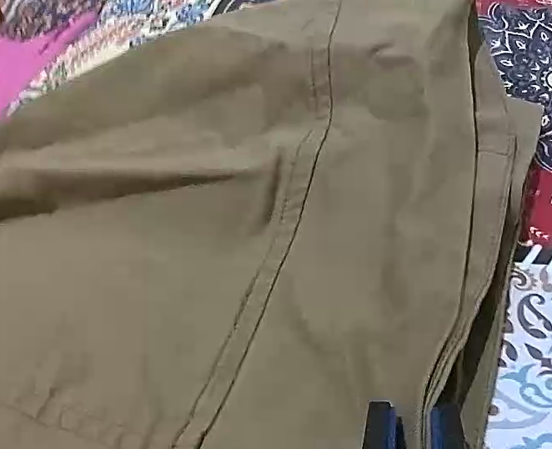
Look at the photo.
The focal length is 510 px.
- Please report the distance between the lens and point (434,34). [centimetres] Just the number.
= 19.1
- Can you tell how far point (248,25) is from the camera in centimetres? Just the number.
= 21.7
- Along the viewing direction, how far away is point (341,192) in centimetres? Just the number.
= 16.8
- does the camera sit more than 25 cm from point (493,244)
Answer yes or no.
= no
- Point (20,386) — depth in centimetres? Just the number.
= 14.5
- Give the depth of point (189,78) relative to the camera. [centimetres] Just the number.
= 21.4
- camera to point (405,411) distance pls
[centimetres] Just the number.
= 11.7
